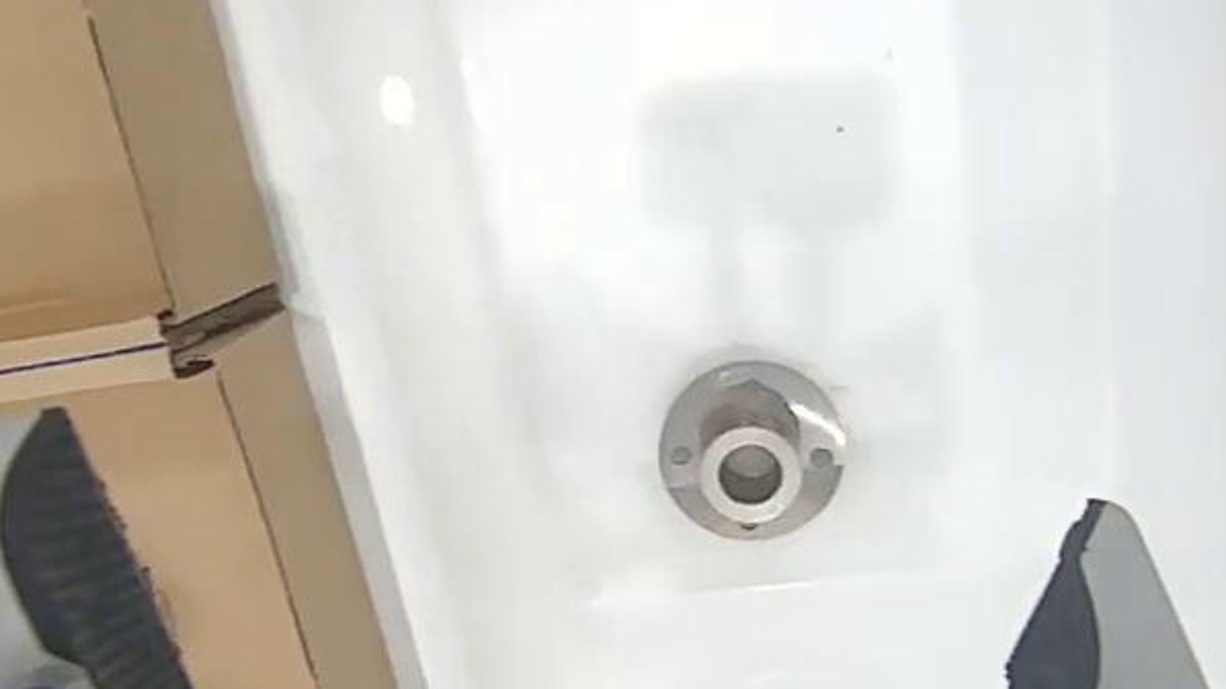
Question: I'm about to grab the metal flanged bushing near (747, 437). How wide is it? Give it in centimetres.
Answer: 5.5 centimetres

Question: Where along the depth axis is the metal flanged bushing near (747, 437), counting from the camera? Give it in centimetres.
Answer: 28.0 centimetres

